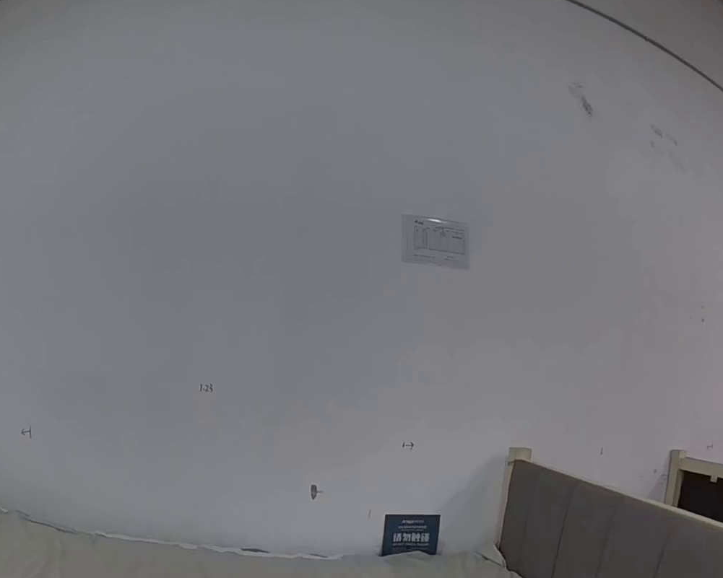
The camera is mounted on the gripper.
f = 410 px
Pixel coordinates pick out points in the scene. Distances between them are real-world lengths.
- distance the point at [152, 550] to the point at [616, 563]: 1.095 m.
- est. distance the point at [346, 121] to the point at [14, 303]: 1.298 m.
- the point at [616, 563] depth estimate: 0.558 m.
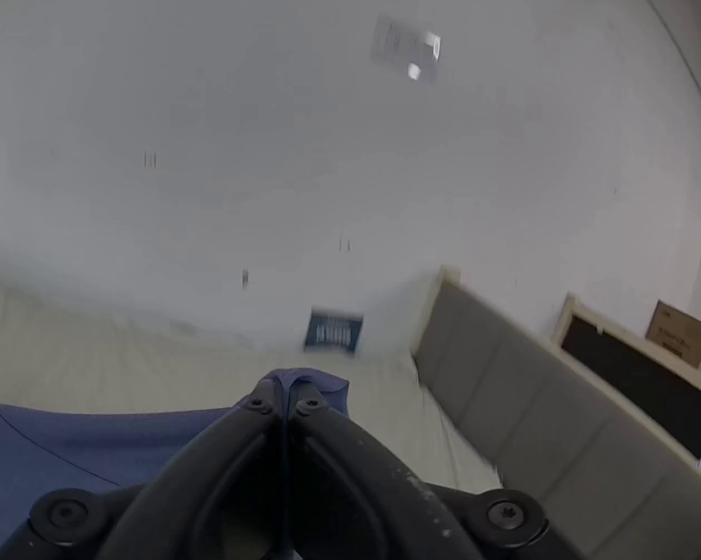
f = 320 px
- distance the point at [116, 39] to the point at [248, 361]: 1.035 m.
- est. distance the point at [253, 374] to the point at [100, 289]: 0.574 m.
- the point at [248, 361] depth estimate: 0.820 m.
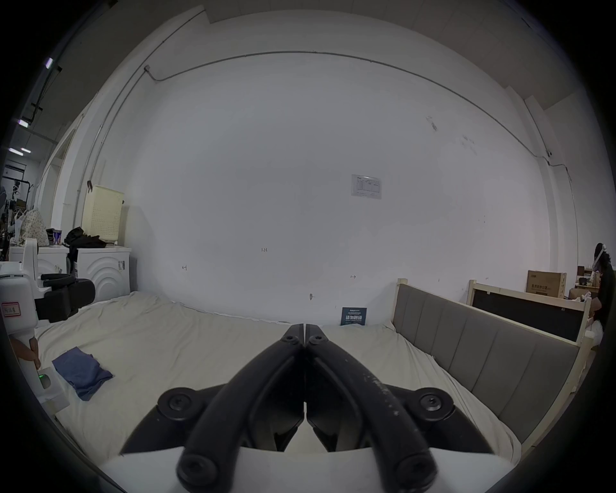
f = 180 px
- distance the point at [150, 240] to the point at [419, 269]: 2.203 m.
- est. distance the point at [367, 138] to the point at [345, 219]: 0.689 m.
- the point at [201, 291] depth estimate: 1.185 m.
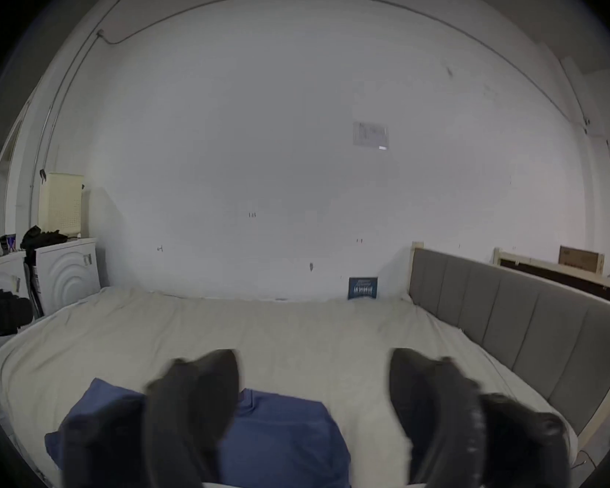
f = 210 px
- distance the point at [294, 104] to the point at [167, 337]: 1.335 m.
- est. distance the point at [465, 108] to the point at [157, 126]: 2.258 m.
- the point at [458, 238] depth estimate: 1.182 m.
